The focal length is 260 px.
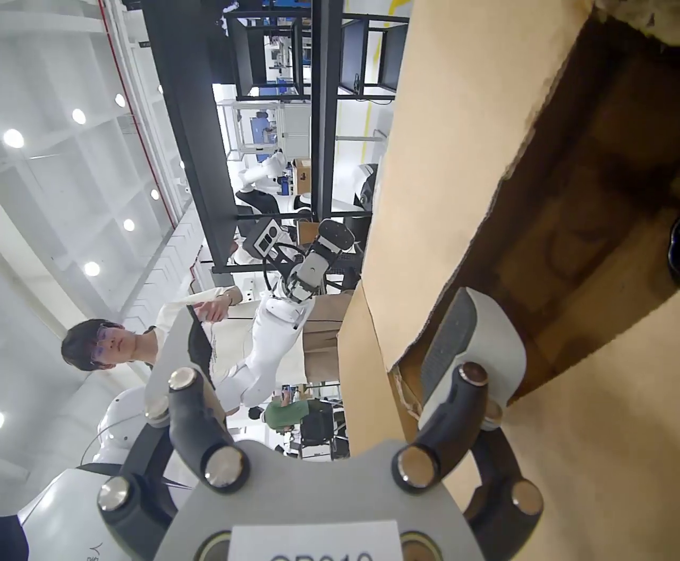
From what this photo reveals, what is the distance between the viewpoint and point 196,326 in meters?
0.10

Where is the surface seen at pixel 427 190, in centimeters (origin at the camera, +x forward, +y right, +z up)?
(14.2, 5.2, 4.9)

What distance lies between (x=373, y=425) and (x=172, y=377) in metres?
0.21

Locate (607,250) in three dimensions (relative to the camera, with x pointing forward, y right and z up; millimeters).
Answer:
(171, 198, 21)

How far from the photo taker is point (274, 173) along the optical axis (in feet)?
4.76

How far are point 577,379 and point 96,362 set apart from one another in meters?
1.22

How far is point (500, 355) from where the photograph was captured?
0.249 ft

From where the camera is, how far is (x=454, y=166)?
117 millimetres

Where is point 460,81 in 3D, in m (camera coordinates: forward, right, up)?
(0.105, 0.055, 0.086)

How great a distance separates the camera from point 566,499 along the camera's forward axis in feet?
0.27

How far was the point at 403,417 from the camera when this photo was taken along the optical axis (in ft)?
0.64

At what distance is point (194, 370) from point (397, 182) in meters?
0.17

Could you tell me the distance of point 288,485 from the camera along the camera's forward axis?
55 millimetres

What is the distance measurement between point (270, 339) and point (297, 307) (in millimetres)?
108

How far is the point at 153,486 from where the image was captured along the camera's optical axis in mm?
63

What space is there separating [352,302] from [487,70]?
0.26 m

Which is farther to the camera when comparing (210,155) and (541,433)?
(210,155)

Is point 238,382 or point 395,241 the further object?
point 238,382

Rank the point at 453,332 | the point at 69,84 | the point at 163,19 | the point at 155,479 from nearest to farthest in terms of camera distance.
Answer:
the point at 155,479, the point at 453,332, the point at 163,19, the point at 69,84

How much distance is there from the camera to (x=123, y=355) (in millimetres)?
899

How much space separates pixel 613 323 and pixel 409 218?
0.17 m

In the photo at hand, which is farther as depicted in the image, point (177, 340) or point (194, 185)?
point (194, 185)

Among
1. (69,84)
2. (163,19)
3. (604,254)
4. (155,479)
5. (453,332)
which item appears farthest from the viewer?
(69,84)
